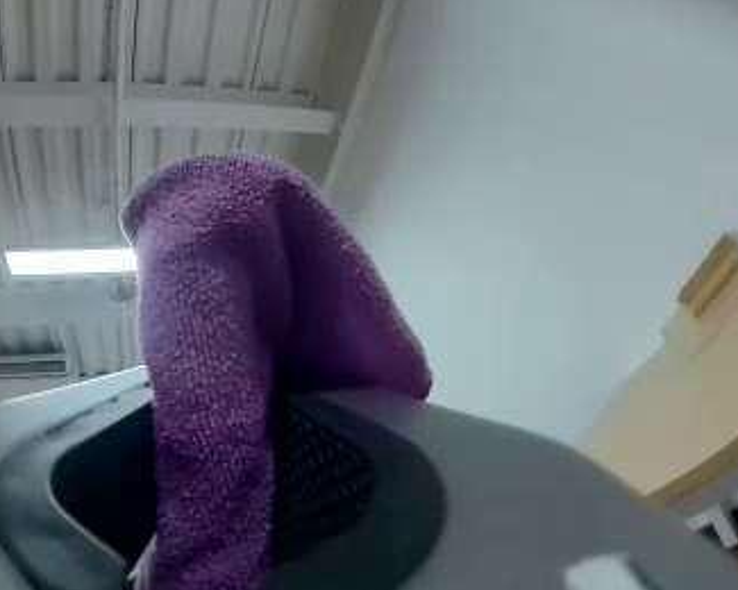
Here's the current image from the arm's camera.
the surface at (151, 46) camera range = 1122 millimeters
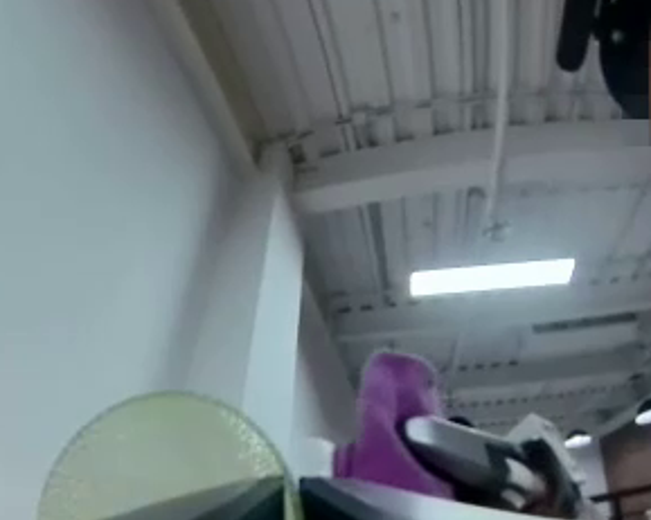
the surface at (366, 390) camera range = 209 millimeters
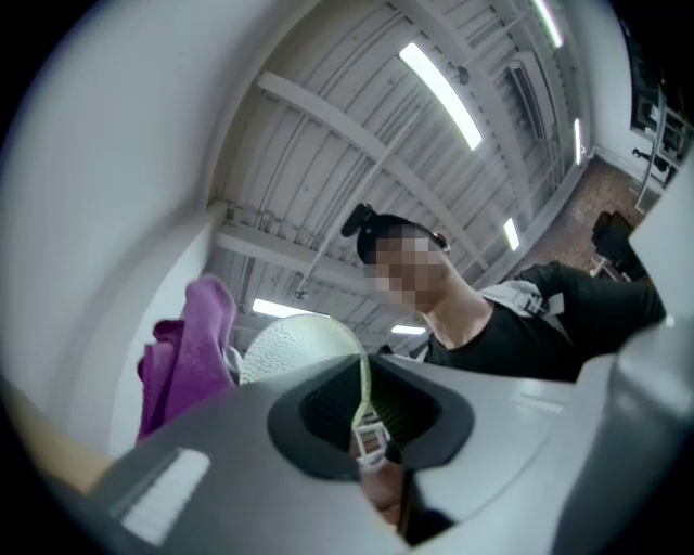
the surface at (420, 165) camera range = 1684 millimeters
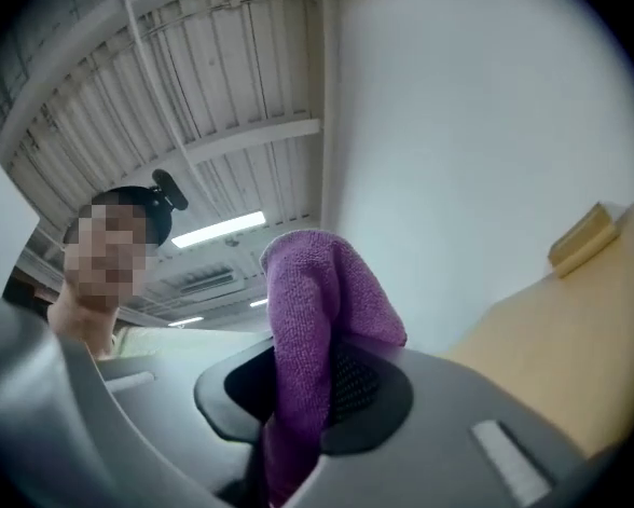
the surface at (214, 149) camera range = 1122 millimeters
